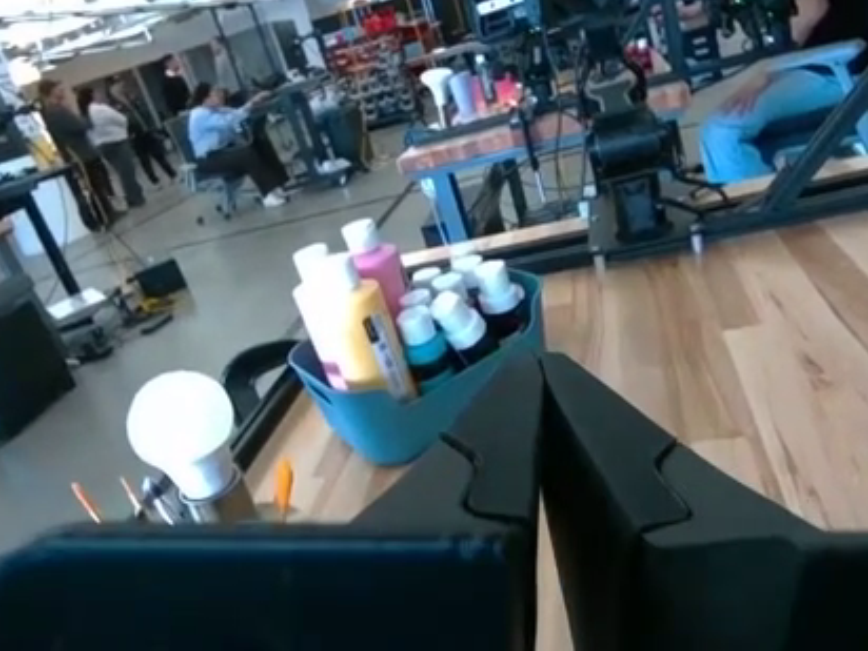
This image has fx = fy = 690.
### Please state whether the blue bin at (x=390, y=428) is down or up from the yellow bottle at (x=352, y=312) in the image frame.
down

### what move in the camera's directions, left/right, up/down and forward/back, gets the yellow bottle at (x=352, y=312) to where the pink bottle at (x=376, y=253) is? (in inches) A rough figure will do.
right 0, then up 2, then forward 3

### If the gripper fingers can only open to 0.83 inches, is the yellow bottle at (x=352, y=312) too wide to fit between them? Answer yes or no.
Yes

